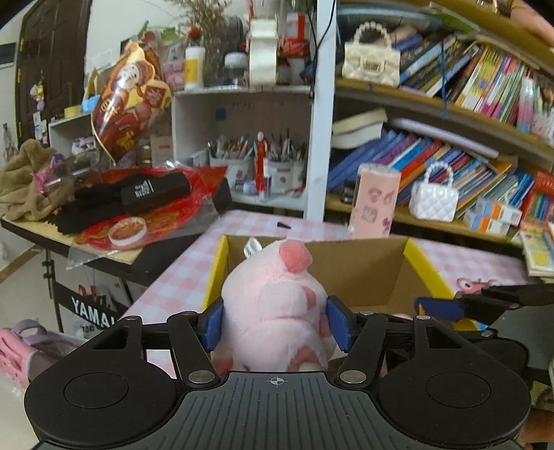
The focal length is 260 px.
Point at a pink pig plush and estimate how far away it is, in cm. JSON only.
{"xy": [277, 305], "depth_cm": 11.2}
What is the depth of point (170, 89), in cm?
58.0
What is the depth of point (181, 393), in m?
0.05
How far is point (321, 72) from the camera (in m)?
0.44
